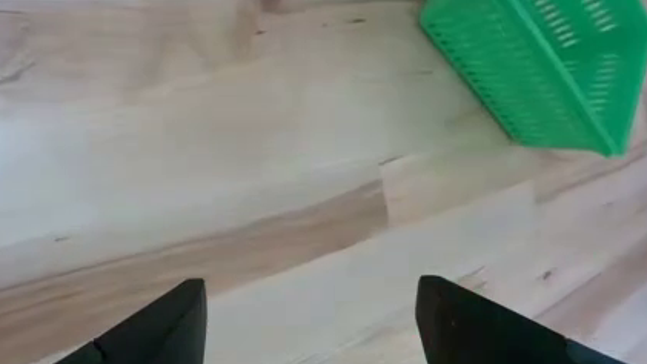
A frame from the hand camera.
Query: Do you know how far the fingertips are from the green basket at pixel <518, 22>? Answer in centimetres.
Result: It measures 22.9 cm.
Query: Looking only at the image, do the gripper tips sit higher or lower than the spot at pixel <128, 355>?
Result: The gripper tips are higher in the image.
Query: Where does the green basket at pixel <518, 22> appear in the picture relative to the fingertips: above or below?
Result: In the picture, the green basket at pixel <518, 22> is above the fingertips.
